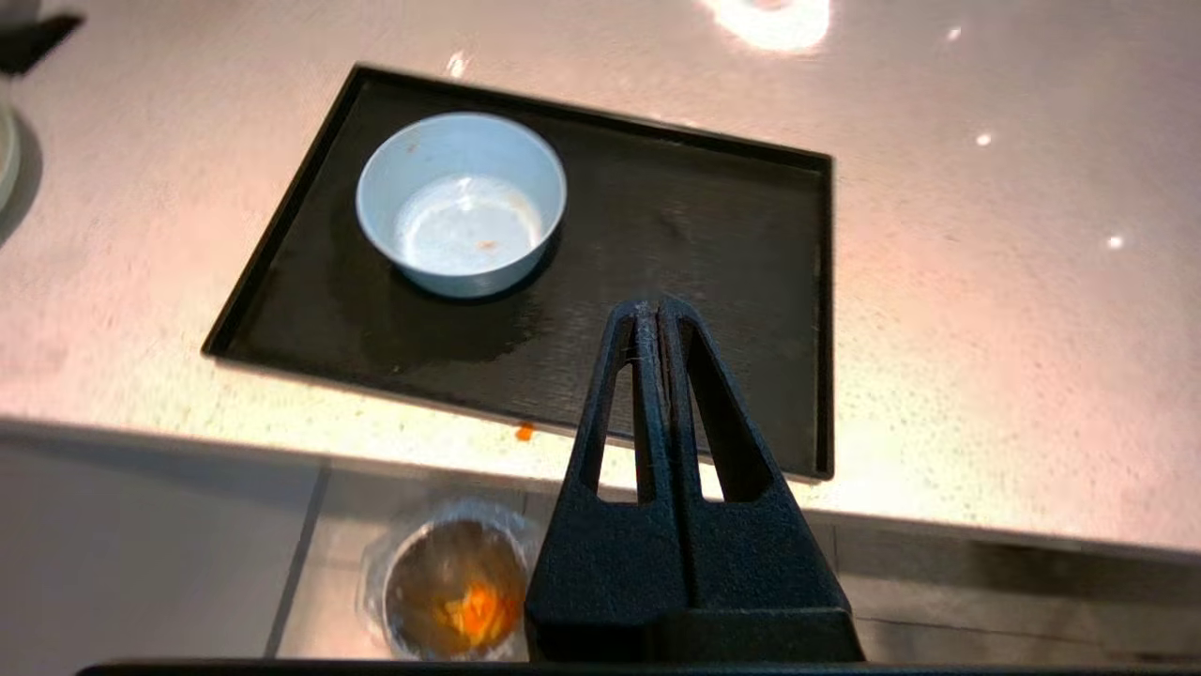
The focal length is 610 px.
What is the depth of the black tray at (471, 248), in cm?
39.6
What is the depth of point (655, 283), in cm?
41.2
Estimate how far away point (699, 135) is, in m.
0.457
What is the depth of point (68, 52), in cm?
45.1
